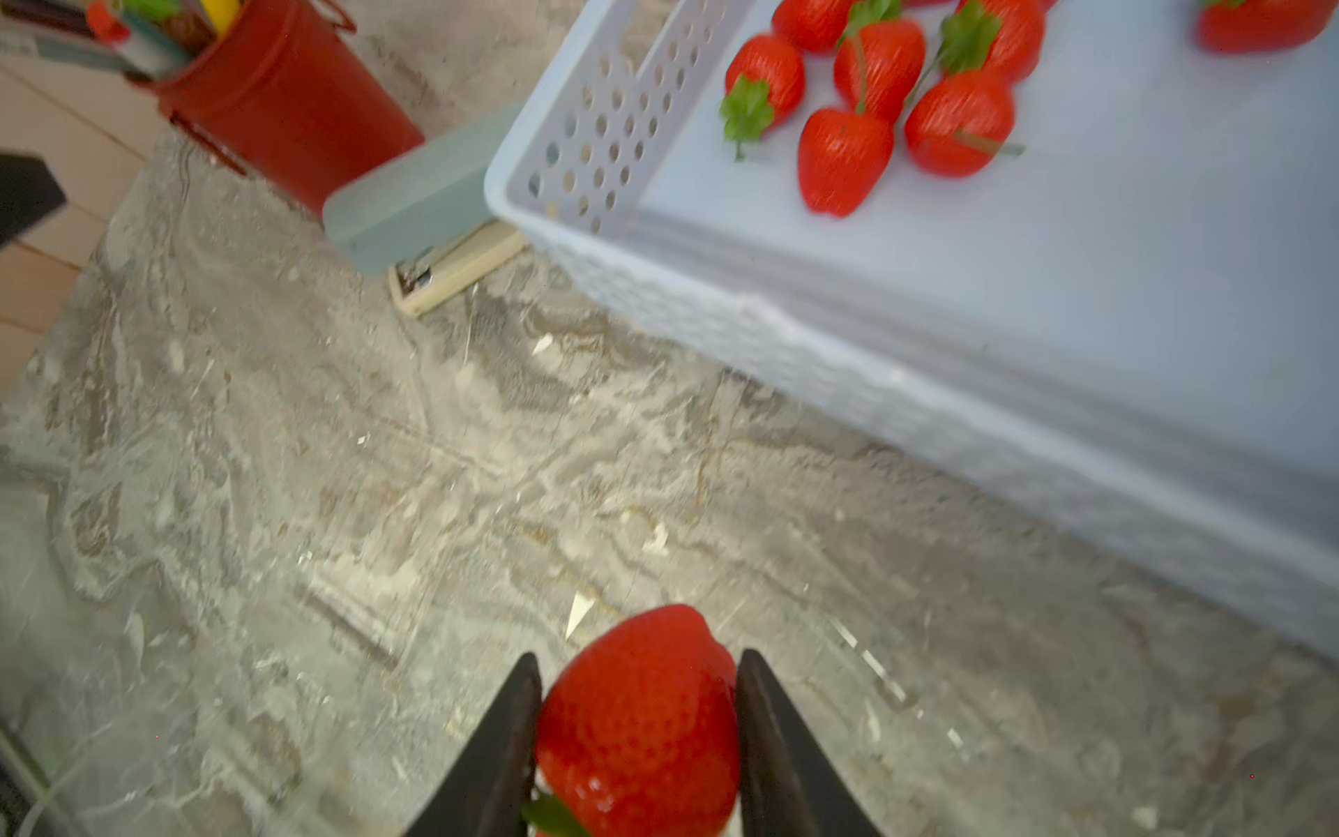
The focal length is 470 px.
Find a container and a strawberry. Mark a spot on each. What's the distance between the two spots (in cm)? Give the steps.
Container: at (1067, 321), depth ≈ 19.3 cm
Strawberry: at (639, 727), depth ≈ 7.5 cm
Offset across the image ≈ 19.5 cm
Depth offset = 19.3 − 7.5 = 11.8 cm
Distance = √(offset across the image² + depth offset²) = √(19.5² + 11.8²) = 22.8 cm
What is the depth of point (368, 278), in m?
0.319
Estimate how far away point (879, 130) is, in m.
0.205
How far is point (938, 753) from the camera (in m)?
0.171
